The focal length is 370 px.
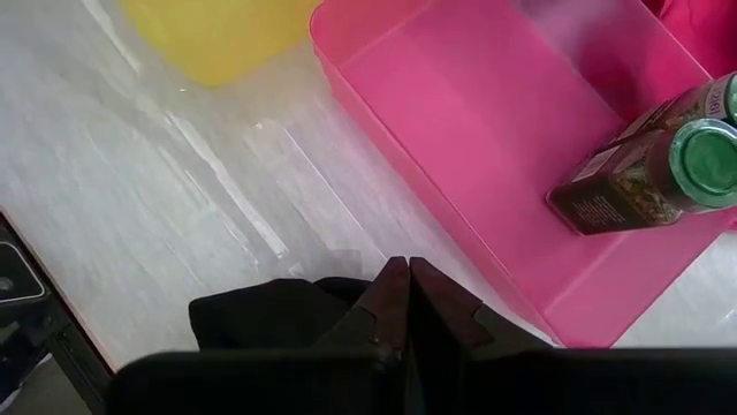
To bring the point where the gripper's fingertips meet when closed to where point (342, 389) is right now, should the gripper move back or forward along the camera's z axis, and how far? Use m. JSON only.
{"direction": "back", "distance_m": 0.073}

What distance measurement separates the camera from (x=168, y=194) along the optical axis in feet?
0.857

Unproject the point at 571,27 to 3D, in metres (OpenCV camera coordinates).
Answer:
(0.150, -0.137, 0.281)

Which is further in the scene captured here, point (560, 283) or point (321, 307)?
point (560, 283)

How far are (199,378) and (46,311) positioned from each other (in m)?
0.285

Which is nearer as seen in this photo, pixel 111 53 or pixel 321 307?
pixel 321 307

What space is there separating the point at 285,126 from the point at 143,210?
0.114 meters

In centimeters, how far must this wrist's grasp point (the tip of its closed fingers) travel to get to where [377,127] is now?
13.5

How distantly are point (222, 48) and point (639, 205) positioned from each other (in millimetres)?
264

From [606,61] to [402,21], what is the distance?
6.12 inches

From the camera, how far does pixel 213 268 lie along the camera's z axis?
25.6 cm

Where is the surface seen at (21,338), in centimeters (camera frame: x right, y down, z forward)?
(-22.3, 8.2, 23.6)

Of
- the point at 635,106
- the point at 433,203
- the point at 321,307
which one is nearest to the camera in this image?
the point at 321,307

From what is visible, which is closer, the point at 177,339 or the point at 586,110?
the point at 177,339

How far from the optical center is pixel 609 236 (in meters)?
0.282

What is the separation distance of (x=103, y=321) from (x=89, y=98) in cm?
15.7

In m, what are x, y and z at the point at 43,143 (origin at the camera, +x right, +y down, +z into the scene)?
(-0.230, -0.046, 0.260)

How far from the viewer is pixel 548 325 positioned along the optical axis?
208 millimetres

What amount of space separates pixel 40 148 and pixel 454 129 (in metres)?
0.295

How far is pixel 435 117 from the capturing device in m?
0.285

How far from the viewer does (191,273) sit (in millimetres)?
254

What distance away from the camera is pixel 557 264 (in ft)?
0.903

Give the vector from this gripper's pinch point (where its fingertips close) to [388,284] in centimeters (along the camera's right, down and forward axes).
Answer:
(-0.7, -0.1, -2.3)

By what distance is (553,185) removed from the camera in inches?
11.19

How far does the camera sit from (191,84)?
0.901 ft

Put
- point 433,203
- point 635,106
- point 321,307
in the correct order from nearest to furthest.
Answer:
point 321,307 < point 433,203 < point 635,106

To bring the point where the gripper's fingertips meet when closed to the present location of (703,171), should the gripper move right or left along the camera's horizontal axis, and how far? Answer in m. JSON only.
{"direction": "right", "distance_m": 0.145}
